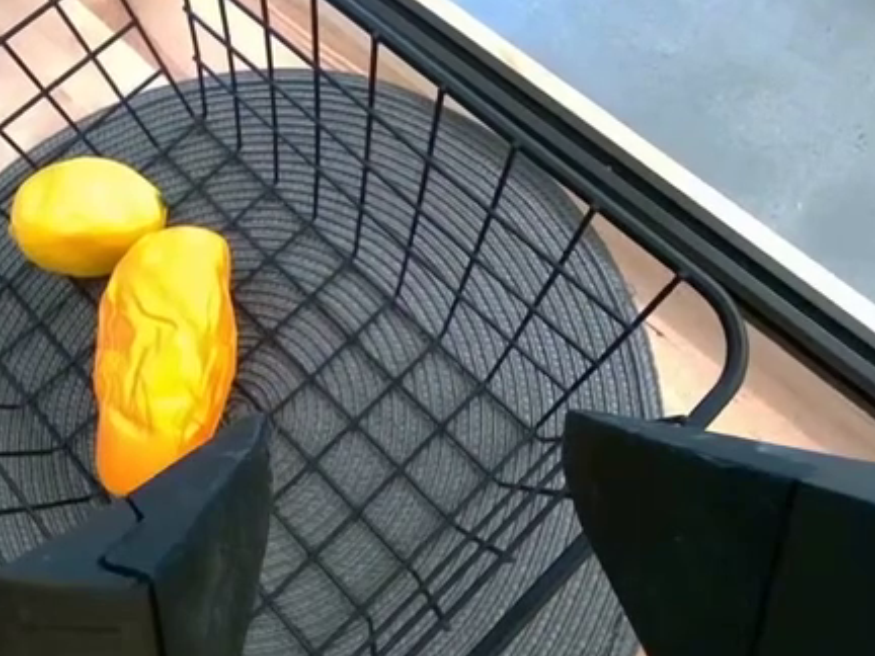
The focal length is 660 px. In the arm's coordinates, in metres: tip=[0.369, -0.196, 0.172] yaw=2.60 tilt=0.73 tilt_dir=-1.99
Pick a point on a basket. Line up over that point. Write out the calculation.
Basket: pixel (436, 436)
Where the gripper would land: (431, 519)
Offset right in the picture: about 0.004 m
Offset up in the picture: about 0.035 m
Picture right, in the arm's axes = (cos(yaw), sin(yaw)) = (cos(2.60), sin(2.60)) = (-0.857, 0.516)
Picture up, in the arm's axes = (-sin(yaw), cos(yaw)) = (-0.516, -0.857)
Move = offset right * picture right + offset up * picture up = 0.004 * (-0.857, 0.516) + 0.035 * (-0.516, -0.857) = (-0.021, -0.028) m
New position = tip + move = (0.369, -0.196) + (-0.021, -0.028) = (0.348, -0.224) m
Distance to move = sqrt((-0.021)^2 + (-0.028)^2) = 0.035 m
Lined up to begin with (within 0.02 m)? 0.035 >= 0.02, so no
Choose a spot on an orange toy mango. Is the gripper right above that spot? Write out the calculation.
Orange toy mango: pixel (167, 322)
Where the gripper would land: (431, 519)
Offset right in the picture: about -0.101 m
Offset up in the picture: about 0.071 m
Picture right, in the arm's axes = (cos(yaw), sin(yaw)) = (cos(2.60), sin(2.60)) = (-0.857, 0.516)
Picture up, in the arm's axes = (-sin(yaw), cos(yaw)) = (-0.516, -0.857)
Move = offset right * picture right + offset up * picture up = -0.101 * (-0.857, 0.516) + 0.071 * (-0.516, -0.857) = (0.050, -0.113) m
New position = tip + move = (0.369, -0.196) + (0.050, -0.113) = (0.419, -0.309) m
Distance to move = sqrt(0.050^2 + (-0.113)^2) = 0.124 m
Lined up (within 0.02 m)? 0.124 >= 0.02, so no
